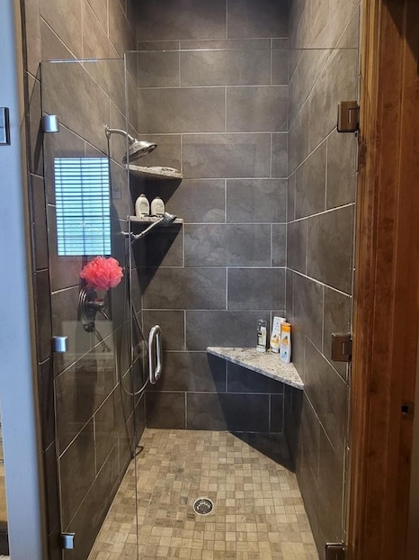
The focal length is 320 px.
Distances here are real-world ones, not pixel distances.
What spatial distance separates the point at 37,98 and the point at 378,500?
68.8 inches

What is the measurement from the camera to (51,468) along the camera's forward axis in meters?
1.24

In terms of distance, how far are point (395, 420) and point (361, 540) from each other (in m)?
0.42

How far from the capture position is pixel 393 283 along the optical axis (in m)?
0.97

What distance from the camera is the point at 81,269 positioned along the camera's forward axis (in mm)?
1434

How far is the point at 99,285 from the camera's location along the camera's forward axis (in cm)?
152

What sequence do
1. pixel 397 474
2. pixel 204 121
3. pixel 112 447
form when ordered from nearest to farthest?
pixel 397 474 < pixel 112 447 < pixel 204 121

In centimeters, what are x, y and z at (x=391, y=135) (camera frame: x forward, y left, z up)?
(93, -53, 42)

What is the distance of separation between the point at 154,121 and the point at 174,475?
235cm

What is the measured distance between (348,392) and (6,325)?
1.18m

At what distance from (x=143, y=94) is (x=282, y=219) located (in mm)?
1337

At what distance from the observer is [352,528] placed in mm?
1122

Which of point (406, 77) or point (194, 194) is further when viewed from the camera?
point (194, 194)

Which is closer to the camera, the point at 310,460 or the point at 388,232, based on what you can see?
the point at 388,232

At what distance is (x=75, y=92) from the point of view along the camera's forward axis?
4.35ft

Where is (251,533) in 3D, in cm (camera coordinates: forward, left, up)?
(164, -20, -123)

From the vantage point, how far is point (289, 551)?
1.53 meters

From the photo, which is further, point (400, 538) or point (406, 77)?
point (400, 538)

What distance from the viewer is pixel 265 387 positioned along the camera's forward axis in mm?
2446

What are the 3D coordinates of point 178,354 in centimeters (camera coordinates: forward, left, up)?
(247, 23, -55)

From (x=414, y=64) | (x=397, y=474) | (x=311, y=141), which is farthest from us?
(x=311, y=141)

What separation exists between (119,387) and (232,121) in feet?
6.23

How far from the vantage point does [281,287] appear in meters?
2.36
